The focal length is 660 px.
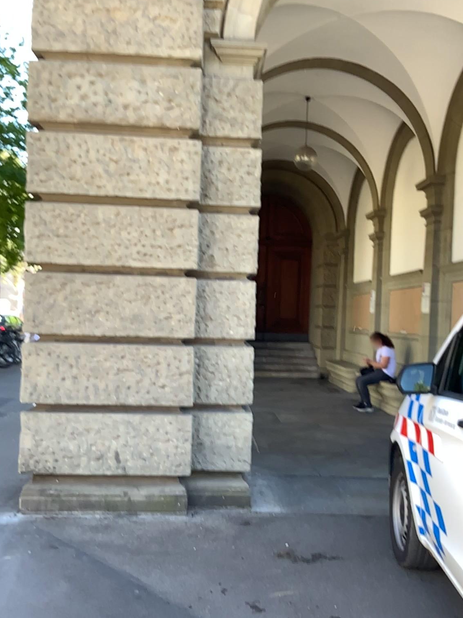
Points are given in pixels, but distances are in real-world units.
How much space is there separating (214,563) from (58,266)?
2.33 m

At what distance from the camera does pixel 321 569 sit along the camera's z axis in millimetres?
3874

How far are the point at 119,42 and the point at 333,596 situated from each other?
393cm

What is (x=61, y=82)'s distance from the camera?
15.7 ft

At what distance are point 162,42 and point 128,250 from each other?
1.52 m

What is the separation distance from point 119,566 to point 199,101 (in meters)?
3.29

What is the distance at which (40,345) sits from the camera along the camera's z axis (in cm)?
477

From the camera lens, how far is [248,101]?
197 inches

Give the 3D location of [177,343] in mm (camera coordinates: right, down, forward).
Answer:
(-399, 252, 4898)

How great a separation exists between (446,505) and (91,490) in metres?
2.75

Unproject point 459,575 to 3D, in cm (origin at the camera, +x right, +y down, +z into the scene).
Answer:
(98, 115, 280)

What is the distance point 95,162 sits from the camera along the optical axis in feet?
15.8

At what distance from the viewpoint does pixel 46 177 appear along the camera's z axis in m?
4.78

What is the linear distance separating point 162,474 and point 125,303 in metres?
1.30

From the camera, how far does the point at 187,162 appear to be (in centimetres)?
491

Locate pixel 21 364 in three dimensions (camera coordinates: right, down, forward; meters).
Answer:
(-1.53, 0.40, 4.82)

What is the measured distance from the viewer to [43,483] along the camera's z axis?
4.85 meters

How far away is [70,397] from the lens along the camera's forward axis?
4.78 metres
